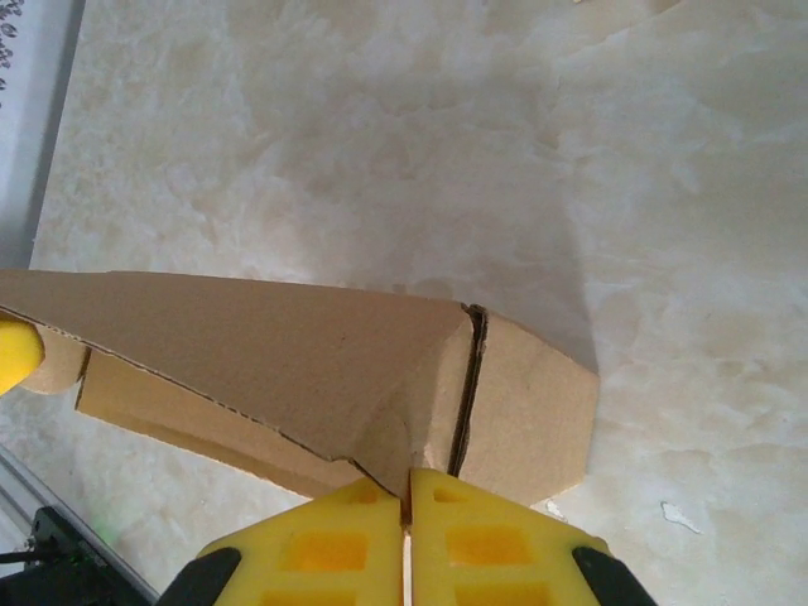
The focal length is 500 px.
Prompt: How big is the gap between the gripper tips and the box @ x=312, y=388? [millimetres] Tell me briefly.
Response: I'd put it at 29 mm.

